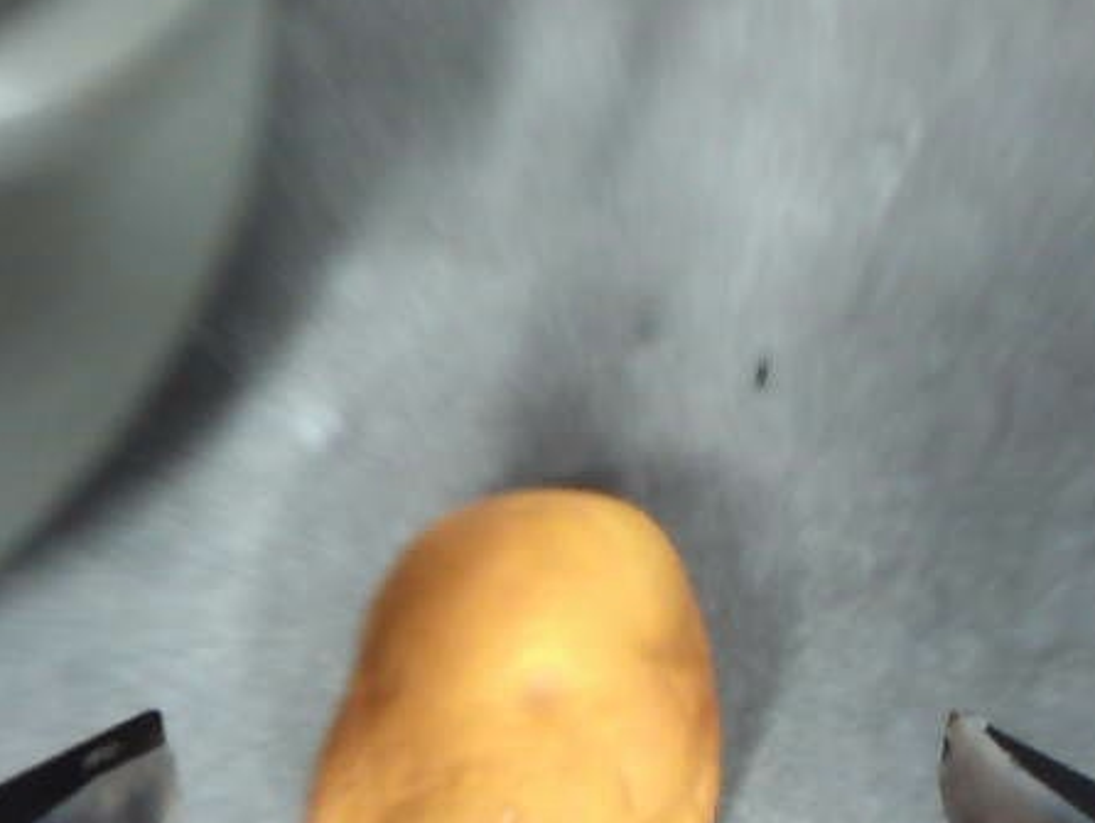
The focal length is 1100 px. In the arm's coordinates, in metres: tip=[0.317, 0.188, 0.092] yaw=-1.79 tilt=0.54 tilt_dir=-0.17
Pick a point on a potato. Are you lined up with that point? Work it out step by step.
Potato: pixel (521, 765)
Going straight down, the gripper lands at: (562, 739)
Error right in the image ≈ -0.005 m
Error up in the image ≈ -0.003 m
Image right, in the arm's axes = (cos(yaw), sin(yaw)) = (cos(-1.79), sin(-1.79)) = (-0.217, -0.976)
Image up, in the arm's axes = (-sin(yaw), cos(yaw)) = (0.976, -0.217)
Move = error right × image right + error up × image up = -0.005 × (-0.217, -0.976) + (-0.003) × (0.976, -0.217) = (-0.002, 0.006) m
New position = tip + move = (0.317, 0.188) + (-0.002, 0.006) = (0.315, 0.194) m
Distance to move = √((-0.002)² + 0.006²) = 0.006 m
Lined up (within 0.02 m)? 0.006 < 0.02, so yes
